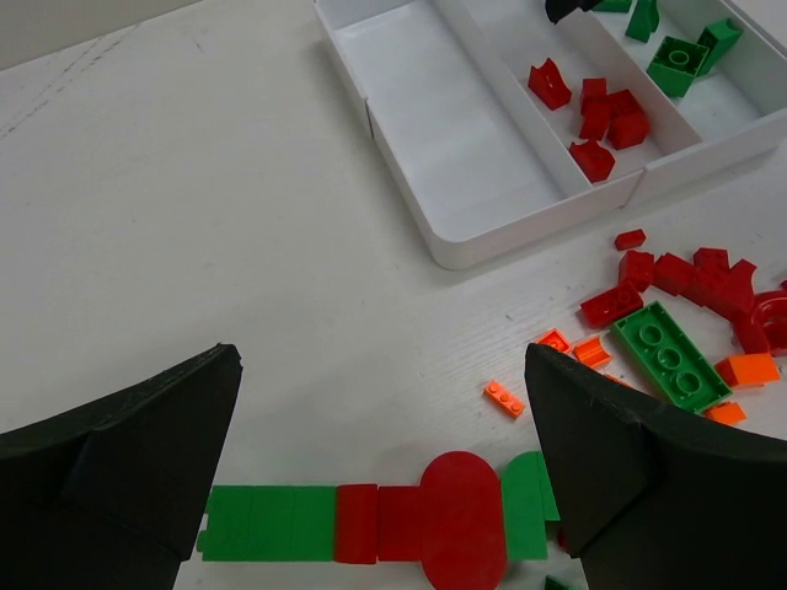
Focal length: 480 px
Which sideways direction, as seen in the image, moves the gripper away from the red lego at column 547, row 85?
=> Left
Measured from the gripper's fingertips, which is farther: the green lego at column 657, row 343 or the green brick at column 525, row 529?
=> The green lego
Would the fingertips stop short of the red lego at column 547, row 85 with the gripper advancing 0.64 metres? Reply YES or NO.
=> NO
